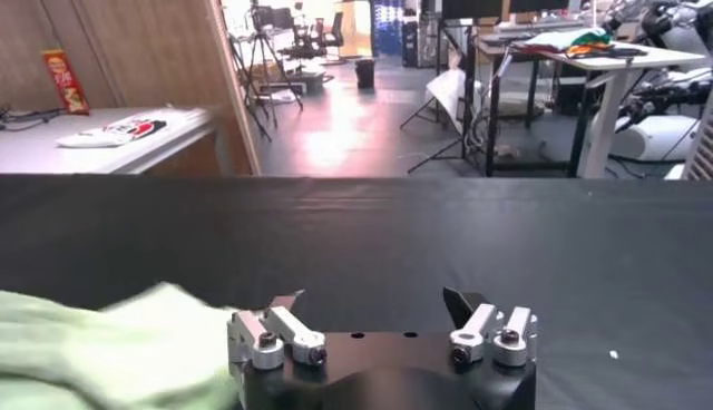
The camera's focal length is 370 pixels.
[INFO] distance camera to the spot at (372, 75): 5.1 meters
[INFO] larger camera distance the spot at (601, 334) or the spot at (85, 76): The spot at (85, 76)
[INFO] deeper of the spot at (642, 175) and the spot at (526, 44): The spot at (642, 175)
[INFO] which farther the spot at (574, 255) vs the spot at (267, 245): The spot at (267, 245)
